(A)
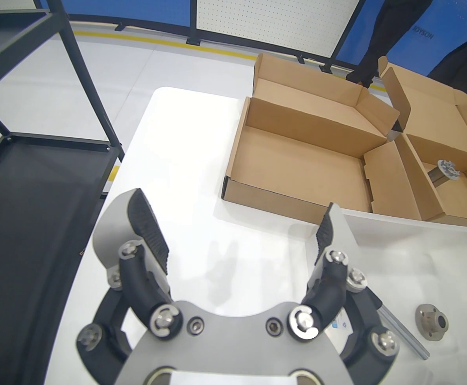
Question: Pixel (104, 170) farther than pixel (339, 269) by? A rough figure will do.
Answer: about 453 mm

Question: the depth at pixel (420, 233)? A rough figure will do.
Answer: about 287 mm

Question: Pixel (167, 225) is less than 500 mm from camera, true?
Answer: yes

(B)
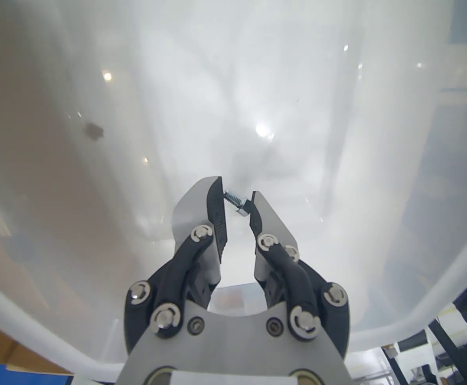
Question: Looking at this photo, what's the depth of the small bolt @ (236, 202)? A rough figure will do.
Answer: about 132 mm

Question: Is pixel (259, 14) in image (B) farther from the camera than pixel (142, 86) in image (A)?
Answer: no

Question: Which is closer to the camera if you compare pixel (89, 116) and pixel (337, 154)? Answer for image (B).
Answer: pixel (89, 116)

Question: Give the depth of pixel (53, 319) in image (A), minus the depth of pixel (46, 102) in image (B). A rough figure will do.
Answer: 229 mm

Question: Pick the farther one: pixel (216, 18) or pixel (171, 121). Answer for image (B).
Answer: pixel (171, 121)

